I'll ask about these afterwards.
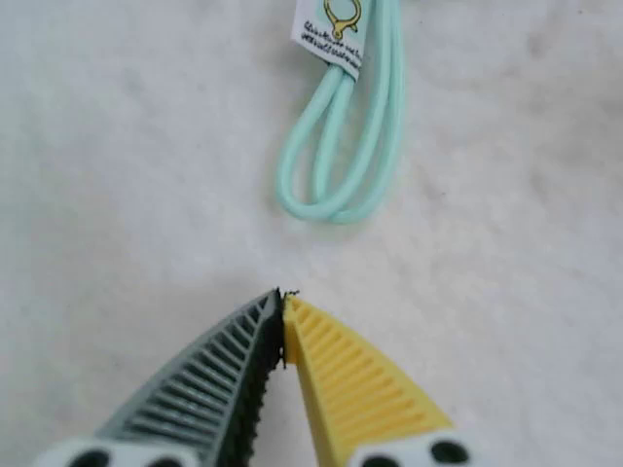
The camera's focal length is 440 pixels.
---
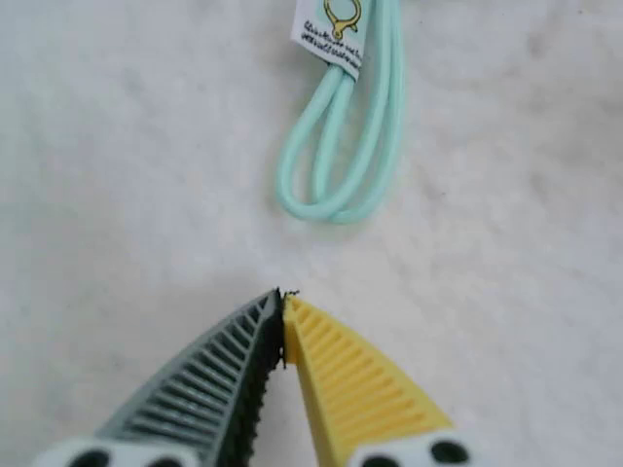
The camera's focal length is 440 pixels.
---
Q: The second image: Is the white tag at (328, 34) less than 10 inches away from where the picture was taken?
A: Yep.
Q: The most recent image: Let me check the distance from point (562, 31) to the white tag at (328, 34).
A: Roughly 3.1 inches.
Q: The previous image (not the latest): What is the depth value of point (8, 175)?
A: Roughly 6.6 inches.
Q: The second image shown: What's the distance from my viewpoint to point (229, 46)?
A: Roughly 6.4 inches.
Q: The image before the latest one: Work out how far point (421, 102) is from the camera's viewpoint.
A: Roughly 5.9 inches.
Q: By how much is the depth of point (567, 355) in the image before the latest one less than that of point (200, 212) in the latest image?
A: 0.9 inches.
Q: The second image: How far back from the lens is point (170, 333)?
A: Roughly 6.0 inches.
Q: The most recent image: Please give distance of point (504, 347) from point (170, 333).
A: Roughly 4.3 inches.
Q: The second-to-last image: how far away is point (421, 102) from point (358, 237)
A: Roughly 2.0 inches.
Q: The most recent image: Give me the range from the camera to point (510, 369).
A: Roughly 5.3 inches.
